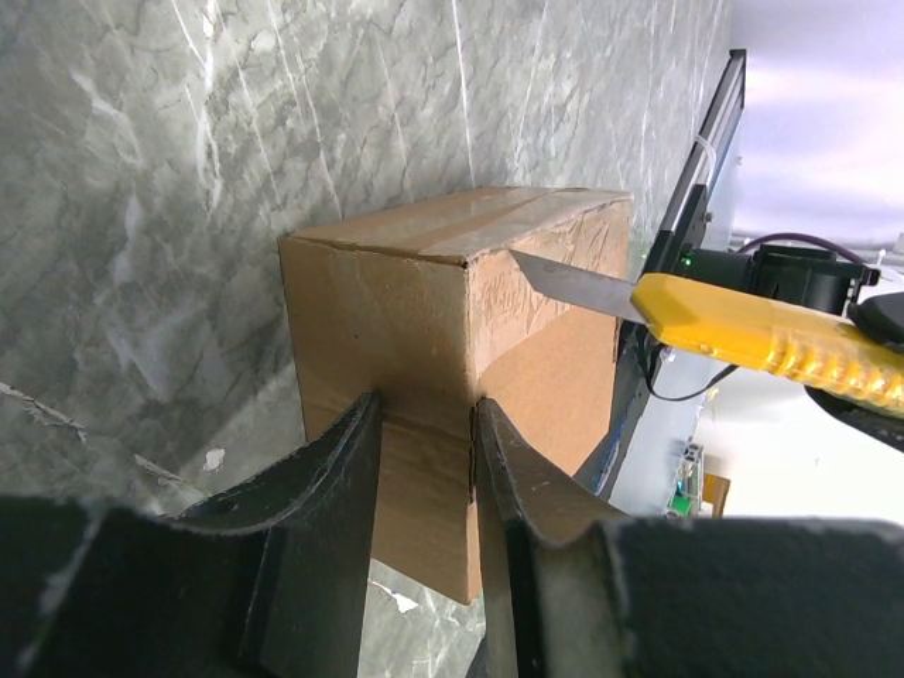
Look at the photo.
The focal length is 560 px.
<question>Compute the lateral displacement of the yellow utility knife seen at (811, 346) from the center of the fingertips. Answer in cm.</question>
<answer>7.9 centimeters to the right</answer>
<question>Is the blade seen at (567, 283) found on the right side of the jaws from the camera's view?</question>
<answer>yes</answer>
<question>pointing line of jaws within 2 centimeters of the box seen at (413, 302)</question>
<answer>no</answer>
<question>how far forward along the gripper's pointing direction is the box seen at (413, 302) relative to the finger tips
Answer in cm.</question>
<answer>0.7 centimeters</answer>
